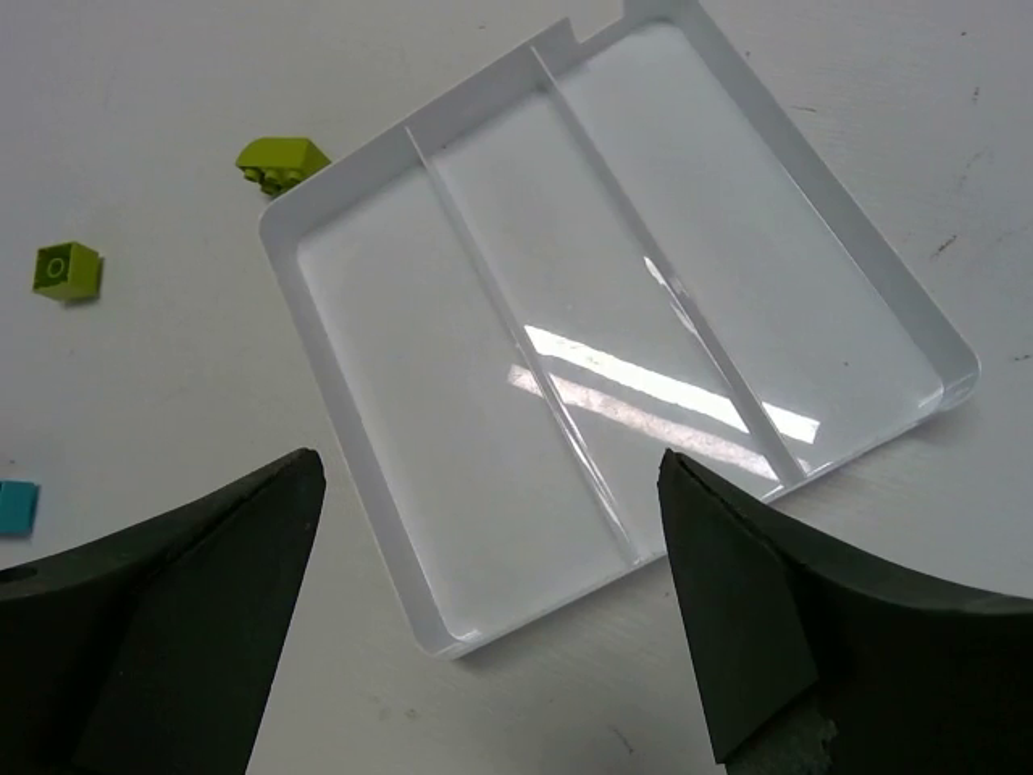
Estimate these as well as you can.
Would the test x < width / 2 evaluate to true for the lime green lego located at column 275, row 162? yes
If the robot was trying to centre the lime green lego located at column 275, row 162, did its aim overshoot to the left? no
